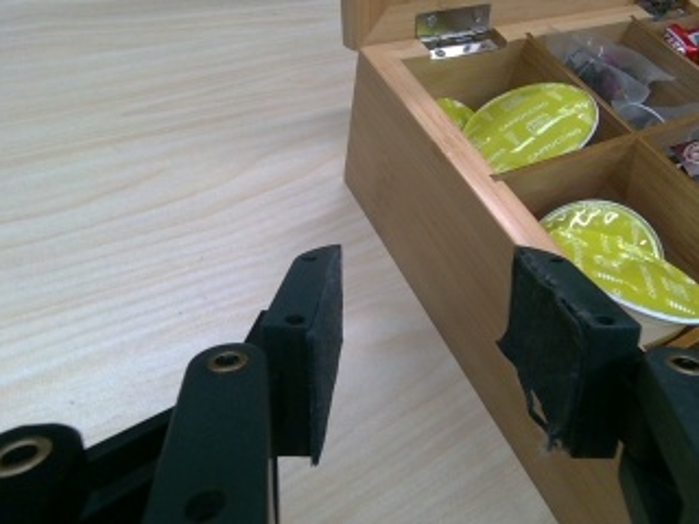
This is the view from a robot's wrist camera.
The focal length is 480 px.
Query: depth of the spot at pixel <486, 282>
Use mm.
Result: 155 mm
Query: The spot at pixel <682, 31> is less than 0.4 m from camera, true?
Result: Yes
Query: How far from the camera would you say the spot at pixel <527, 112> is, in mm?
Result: 185 mm
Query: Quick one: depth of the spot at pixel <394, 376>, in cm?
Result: 18.6 cm
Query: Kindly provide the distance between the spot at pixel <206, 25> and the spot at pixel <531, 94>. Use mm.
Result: 227 mm
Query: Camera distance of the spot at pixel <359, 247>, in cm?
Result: 22.1 cm
